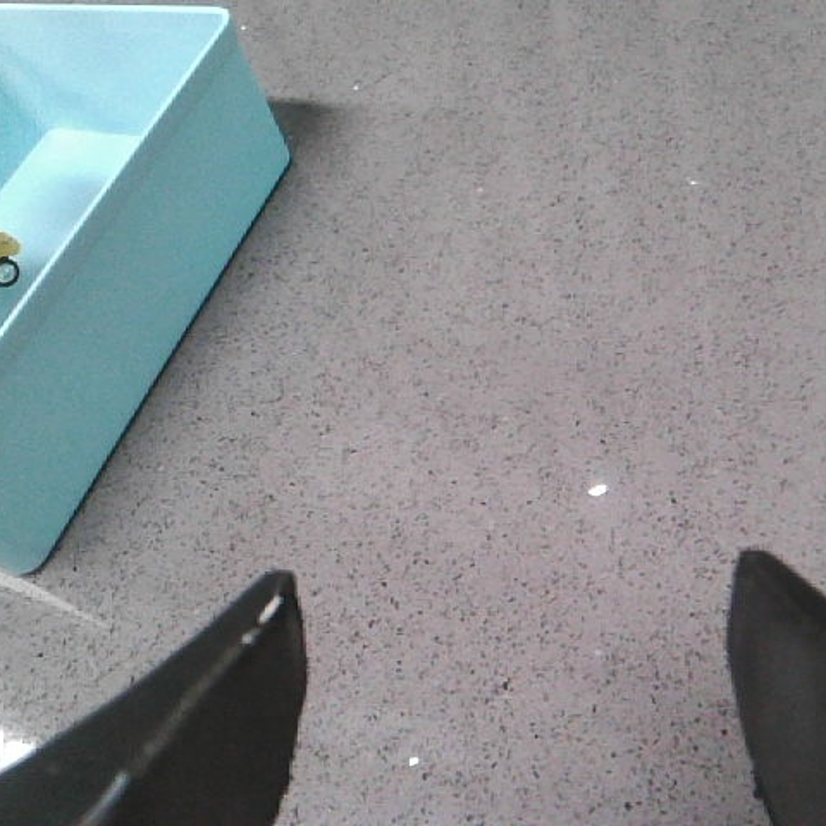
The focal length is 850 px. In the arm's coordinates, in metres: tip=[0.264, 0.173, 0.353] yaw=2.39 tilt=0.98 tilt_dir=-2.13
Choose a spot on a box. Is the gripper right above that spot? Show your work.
Box: pixel (154, 293)
Going straight down, the gripper lands: below the image
Offset right in the image ≈ -0.255 m
Offset up in the image ≈ 0.267 m
Image right, in the arm's axes = (cos(yaw), sin(yaw)) = (cos(2.39), sin(2.39)) = (-0.731, 0.683)
Image up, in the arm's axes = (-sin(yaw), cos(yaw)) = (-0.683, -0.731)
Move = offset right × image right + offset up × image up = -0.255 × (-0.731, 0.683) + 0.267 × (-0.683, -0.731) = (0.004, -0.369) m
Goal = tip + move = (0.264, 0.173) + (0.004, -0.369) = (0.268, -0.196) m
Length of the move = √(0.004² + (-0.369)²) = 0.369 m
Lined up (within 0.02 m)? 0.369 ≥ 0.02, so no
